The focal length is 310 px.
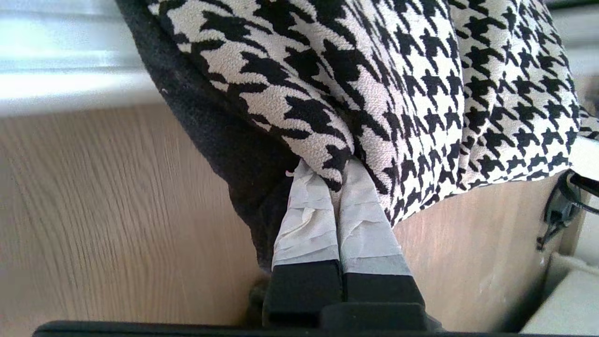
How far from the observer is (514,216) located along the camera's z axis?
1.281 meters

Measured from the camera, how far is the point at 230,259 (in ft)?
1.739

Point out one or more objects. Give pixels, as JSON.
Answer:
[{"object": "dark underside", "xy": [219, 140]}]

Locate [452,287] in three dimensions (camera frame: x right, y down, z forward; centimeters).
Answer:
(55.7, 42.4, 110.7)

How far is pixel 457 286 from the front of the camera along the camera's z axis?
1134 millimetres

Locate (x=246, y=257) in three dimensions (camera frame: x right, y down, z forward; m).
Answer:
(-0.098, 0.155, 0.551)

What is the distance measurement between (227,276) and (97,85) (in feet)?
1.170

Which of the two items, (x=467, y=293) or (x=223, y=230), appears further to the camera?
(x=467, y=293)

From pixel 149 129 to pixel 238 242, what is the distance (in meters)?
0.242

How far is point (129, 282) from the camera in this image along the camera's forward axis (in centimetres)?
43.6

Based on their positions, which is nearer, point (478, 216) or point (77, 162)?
point (77, 162)

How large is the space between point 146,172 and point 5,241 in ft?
0.539

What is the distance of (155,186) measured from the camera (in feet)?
1.397

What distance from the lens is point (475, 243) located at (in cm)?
111.7

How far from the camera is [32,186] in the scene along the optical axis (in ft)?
1.130

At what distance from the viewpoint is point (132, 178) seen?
405 millimetres

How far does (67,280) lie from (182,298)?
16.4 centimetres

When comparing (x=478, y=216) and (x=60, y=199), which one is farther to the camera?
(x=478, y=216)
